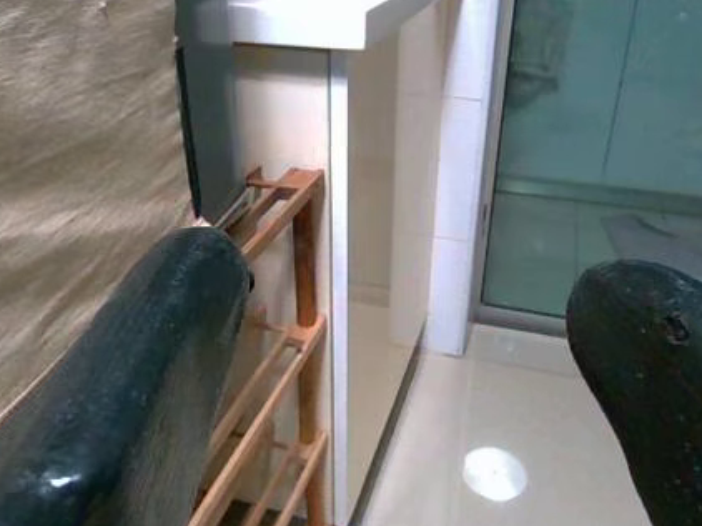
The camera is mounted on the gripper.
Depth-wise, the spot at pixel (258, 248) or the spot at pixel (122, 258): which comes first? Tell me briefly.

the spot at pixel (122, 258)

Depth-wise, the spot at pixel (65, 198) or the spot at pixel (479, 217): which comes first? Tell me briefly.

the spot at pixel (65, 198)

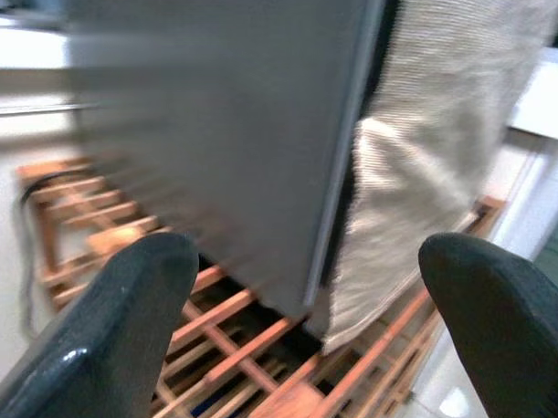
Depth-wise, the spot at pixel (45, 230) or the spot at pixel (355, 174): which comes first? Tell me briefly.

the spot at pixel (355, 174)

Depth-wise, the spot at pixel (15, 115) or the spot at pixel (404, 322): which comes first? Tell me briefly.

the spot at pixel (404, 322)

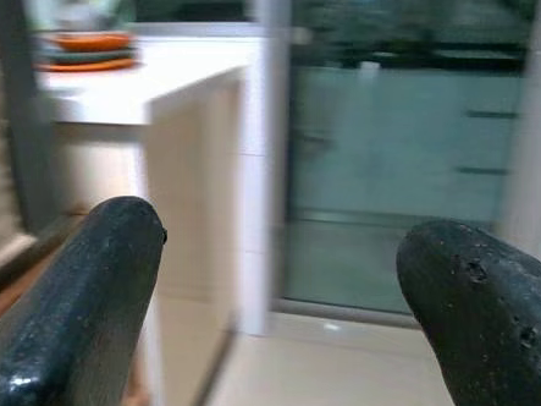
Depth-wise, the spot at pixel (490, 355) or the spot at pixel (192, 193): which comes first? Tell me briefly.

the spot at pixel (490, 355)

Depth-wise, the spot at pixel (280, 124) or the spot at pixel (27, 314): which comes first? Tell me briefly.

the spot at pixel (27, 314)

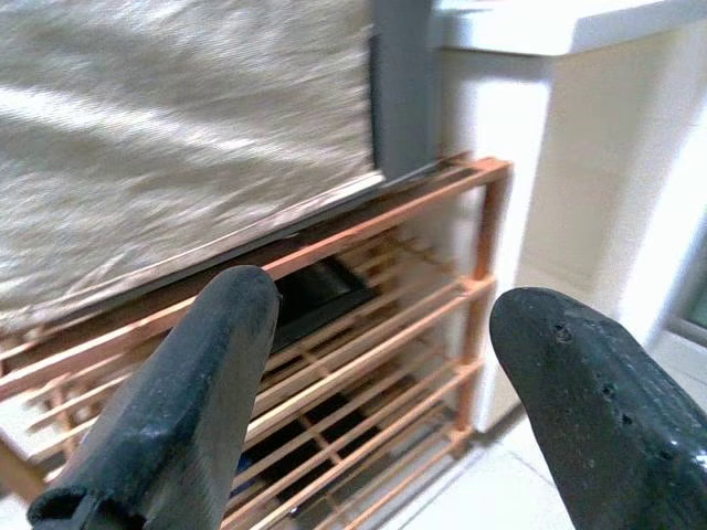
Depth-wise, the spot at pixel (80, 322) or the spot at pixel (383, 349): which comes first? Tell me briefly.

the spot at pixel (80, 322)

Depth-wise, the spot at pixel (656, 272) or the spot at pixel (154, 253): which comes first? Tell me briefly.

the spot at pixel (154, 253)

